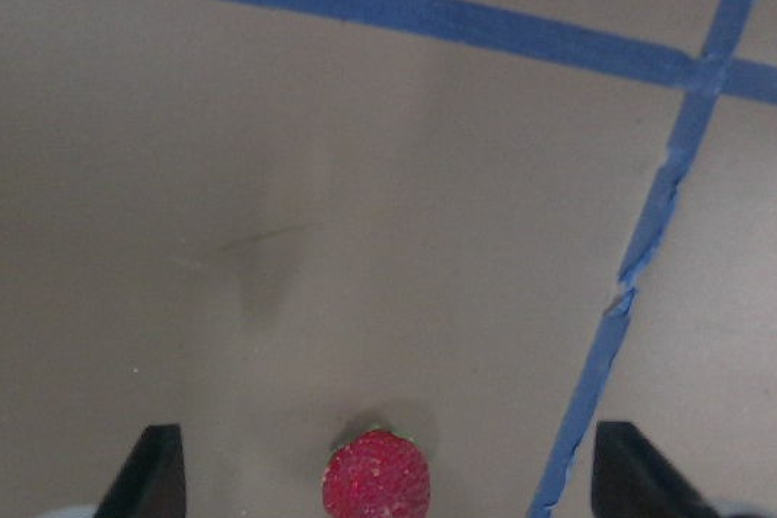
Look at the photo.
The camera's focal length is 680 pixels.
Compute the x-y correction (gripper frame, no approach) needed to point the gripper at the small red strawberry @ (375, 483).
Left by 0.001 metres, down by 0.026 metres.
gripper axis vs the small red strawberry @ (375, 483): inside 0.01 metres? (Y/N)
N.
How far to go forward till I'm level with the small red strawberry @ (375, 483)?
~0.028 metres.
